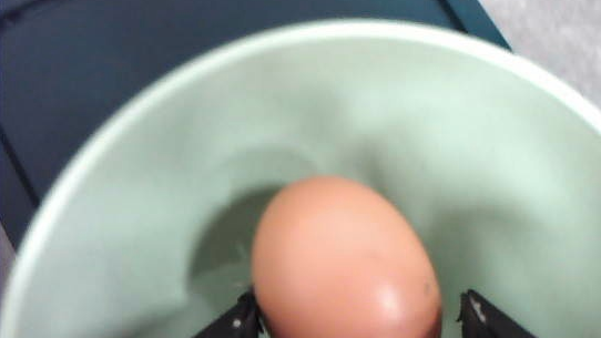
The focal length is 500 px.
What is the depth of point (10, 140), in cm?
15.5
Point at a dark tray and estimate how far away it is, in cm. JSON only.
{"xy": [112, 12], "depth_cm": 16.7}
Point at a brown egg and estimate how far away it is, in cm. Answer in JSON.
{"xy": [346, 287], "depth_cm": 10.2}
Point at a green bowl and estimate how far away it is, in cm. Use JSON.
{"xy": [536, 210], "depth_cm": 13.0}
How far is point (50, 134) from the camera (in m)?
0.16
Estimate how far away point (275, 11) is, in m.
0.17
